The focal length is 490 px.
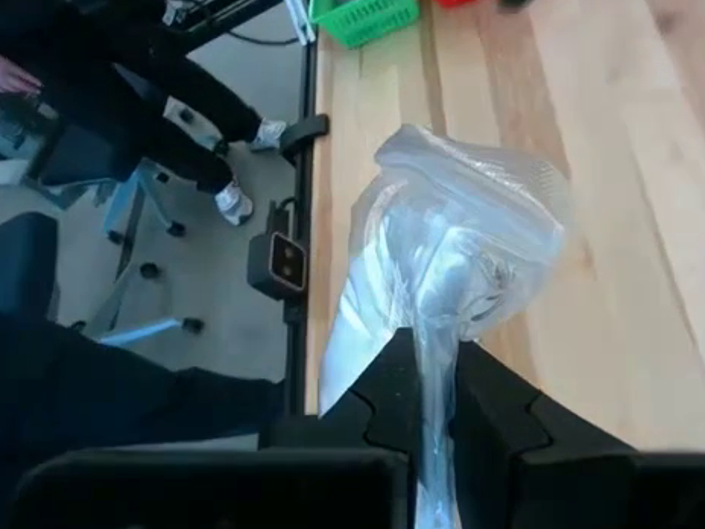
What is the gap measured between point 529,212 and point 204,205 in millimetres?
1907

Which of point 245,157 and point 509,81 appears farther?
point 245,157

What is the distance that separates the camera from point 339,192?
466 millimetres

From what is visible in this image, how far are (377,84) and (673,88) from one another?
0.880 ft

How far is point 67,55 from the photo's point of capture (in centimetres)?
123.9

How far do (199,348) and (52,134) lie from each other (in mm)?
981

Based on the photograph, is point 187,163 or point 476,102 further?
point 187,163

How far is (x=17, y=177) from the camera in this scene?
1.577 meters

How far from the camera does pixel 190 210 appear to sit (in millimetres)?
1953

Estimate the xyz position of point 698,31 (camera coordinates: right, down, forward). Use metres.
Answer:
(0.258, -0.174, 0.348)

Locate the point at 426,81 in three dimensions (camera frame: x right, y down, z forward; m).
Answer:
(0.071, -0.176, 0.469)

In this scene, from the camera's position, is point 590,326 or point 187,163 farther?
point 187,163

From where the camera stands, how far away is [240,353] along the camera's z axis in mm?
1525

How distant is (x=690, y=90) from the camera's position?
33.4 cm

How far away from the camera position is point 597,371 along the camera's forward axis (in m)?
0.293

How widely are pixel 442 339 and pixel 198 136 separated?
2.010m

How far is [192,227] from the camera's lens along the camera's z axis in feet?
6.246

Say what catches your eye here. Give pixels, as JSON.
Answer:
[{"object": "clear crinkly sachet", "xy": [447, 278]}]
